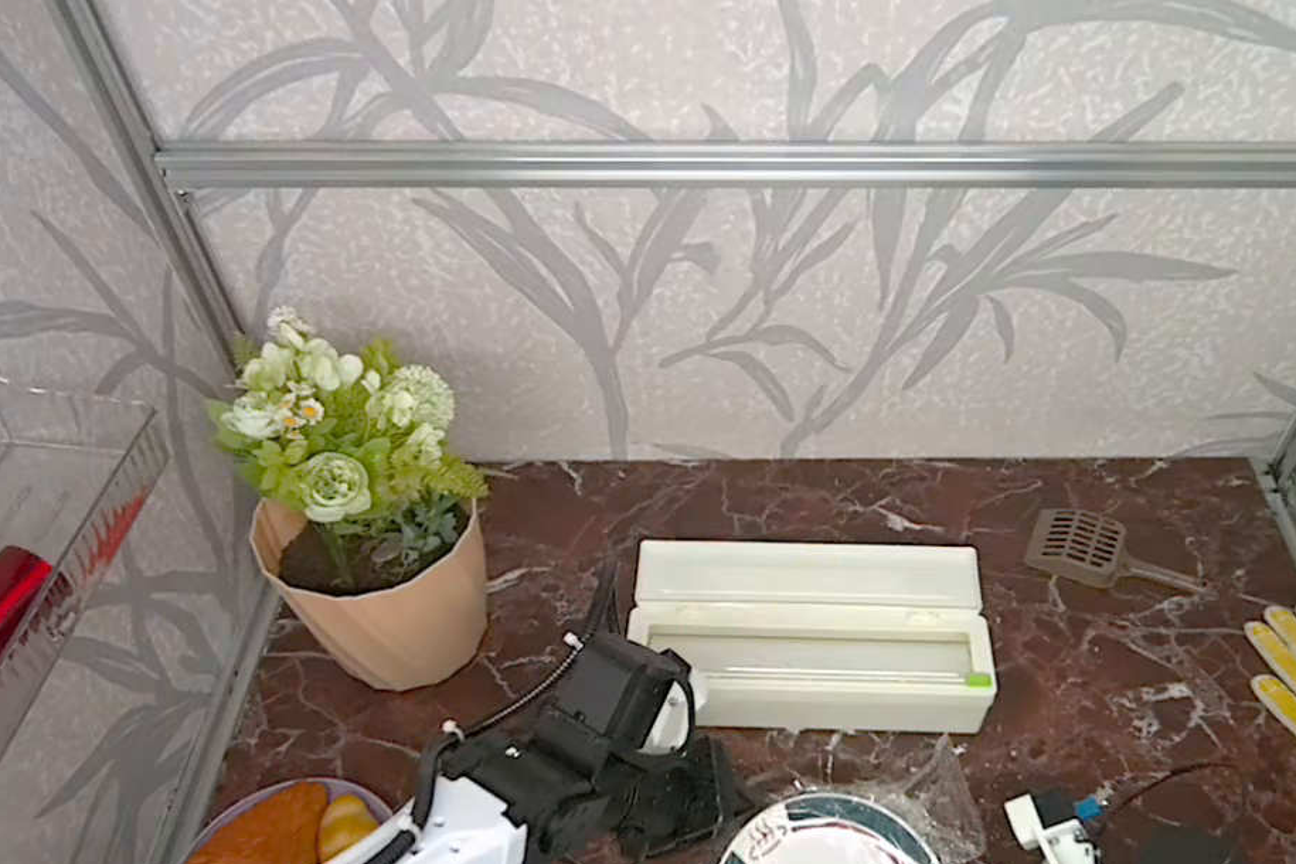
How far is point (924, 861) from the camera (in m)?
0.77
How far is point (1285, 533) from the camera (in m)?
1.19
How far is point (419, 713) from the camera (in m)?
1.02
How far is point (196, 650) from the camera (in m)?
1.07
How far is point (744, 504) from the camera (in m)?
1.20
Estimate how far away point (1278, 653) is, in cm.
107.1
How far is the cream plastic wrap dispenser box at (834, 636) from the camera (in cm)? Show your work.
Physical size ≈ 30.8 cm
Edge pixels: (672, 636), (997, 636)
Size in pixels = 997 − 672 = 325 px
Focal length ≈ 1040 px
Depth = focal length × physical size ÷ size in pixels = 1040 × 30.8 ÷ 325 = 98.6 cm
